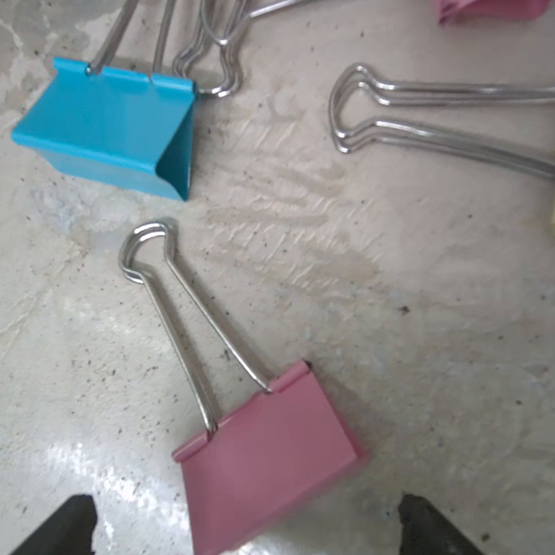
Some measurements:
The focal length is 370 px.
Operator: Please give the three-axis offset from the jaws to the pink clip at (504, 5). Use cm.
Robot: right: 7.2 centimeters, up: 11.2 centimeters, forward: 6.8 centimeters
